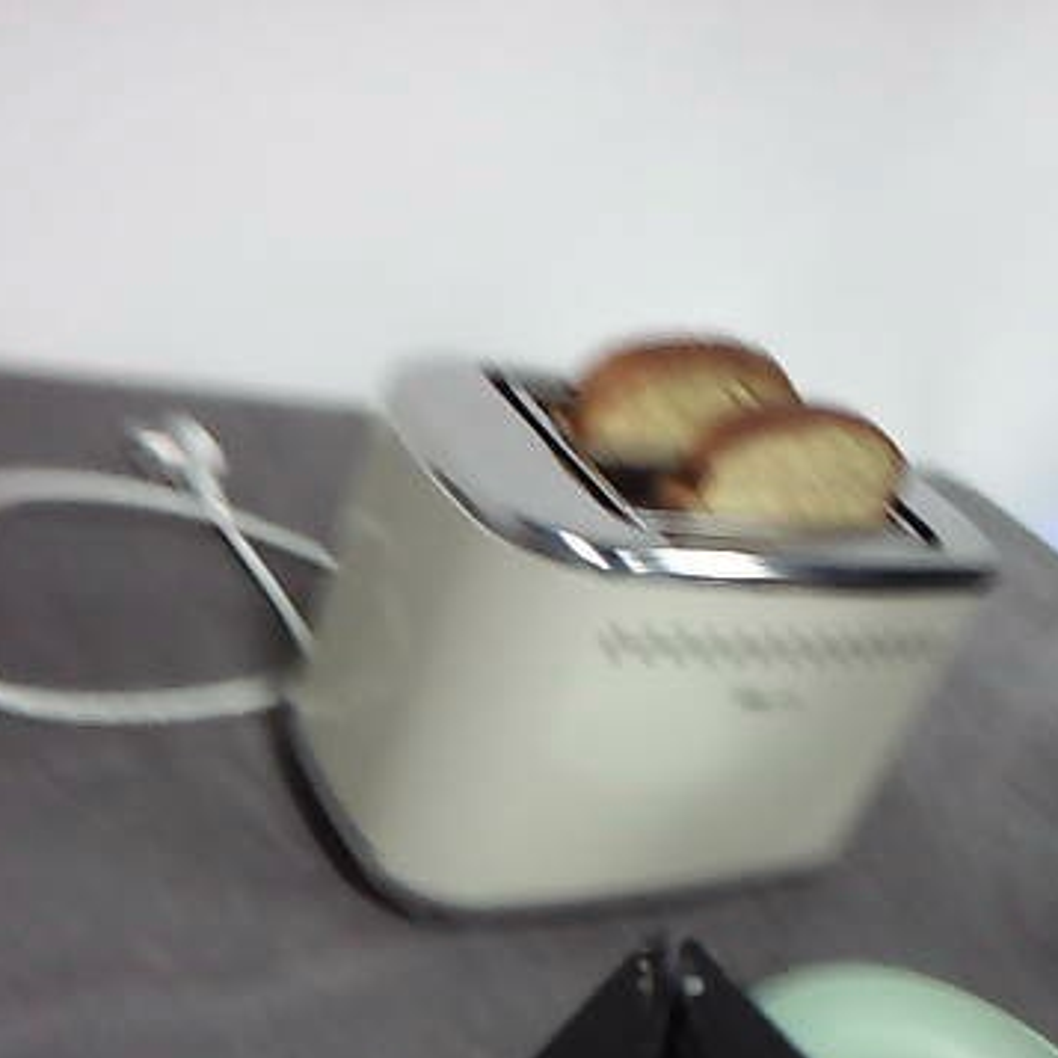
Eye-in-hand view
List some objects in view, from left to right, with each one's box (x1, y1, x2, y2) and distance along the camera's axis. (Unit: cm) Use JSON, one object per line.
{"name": "cream toaster", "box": [285, 362, 993, 913], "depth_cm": 44.8}
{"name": "bread slice", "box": [569, 341, 797, 468], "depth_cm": 49.1}
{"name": "bread slice", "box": [661, 406, 907, 528], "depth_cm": 47.7}

